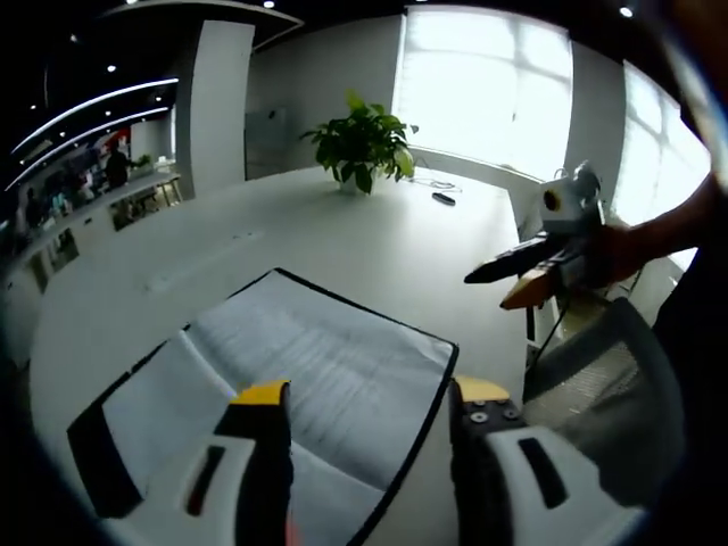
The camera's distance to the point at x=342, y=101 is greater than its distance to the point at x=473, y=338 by 76.0 inches.
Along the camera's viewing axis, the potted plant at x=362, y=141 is 27.6 inches out.
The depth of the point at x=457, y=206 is 33.4 inches.
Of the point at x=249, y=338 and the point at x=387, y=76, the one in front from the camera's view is the point at x=249, y=338.
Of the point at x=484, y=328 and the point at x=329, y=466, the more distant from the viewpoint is the point at x=484, y=328.
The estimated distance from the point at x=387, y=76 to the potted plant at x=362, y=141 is 80.2 inches.
